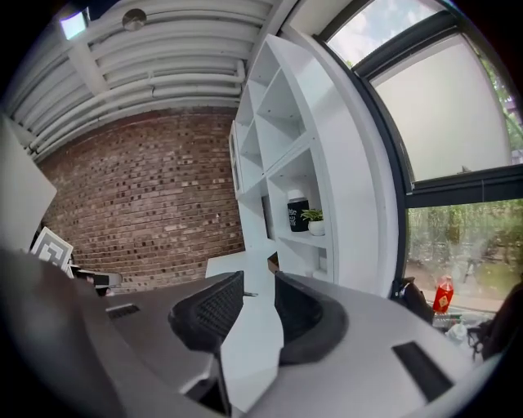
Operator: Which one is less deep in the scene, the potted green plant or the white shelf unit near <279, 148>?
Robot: The potted green plant
